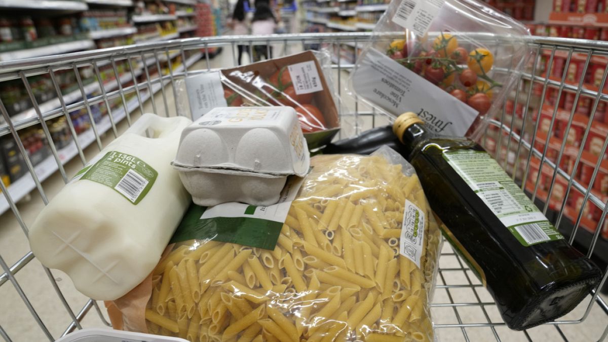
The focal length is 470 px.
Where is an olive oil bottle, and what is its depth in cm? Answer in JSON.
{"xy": [496, 227], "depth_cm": 42.7}
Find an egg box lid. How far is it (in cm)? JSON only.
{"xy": [245, 143], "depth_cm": 40.9}
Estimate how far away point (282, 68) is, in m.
0.632
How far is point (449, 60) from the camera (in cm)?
60.2
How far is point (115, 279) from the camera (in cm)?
37.0
